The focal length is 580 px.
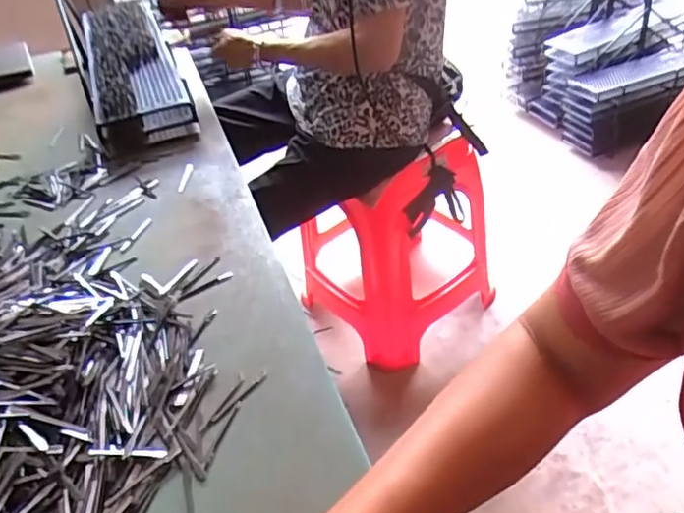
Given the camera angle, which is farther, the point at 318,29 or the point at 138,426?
the point at 318,29

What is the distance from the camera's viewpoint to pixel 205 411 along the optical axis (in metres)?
0.553

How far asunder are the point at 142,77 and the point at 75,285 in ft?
1.641

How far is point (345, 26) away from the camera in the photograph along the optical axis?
3.104 feet

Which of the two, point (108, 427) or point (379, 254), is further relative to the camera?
point (379, 254)

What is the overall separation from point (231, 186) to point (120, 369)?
34.5cm

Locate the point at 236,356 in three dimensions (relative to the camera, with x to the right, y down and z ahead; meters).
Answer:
(-0.106, 0.101, 0.595)

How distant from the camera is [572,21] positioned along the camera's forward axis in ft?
7.181

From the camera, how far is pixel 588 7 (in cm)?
217.7

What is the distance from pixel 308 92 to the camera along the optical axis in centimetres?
108.5

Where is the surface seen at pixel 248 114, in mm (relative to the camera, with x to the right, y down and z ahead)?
(-201, -307, 1265)

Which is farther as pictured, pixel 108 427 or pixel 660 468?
pixel 660 468

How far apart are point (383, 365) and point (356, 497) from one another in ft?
3.379

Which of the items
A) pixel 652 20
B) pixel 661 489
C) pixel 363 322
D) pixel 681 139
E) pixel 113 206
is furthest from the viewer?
pixel 652 20

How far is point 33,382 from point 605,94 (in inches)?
71.28

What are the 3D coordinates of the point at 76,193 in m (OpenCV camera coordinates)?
(-0.395, -0.095, 0.898)

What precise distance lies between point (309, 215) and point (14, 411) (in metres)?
0.637

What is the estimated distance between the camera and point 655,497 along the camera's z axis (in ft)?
3.416

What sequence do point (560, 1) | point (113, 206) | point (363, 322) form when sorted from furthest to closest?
point (560, 1), point (363, 322), point (113, 206)

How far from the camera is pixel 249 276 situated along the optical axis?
0.692 meters

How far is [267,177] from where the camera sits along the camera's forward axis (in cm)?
107.4

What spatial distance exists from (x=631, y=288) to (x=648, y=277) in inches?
0.45

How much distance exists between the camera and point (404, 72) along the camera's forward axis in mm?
1005
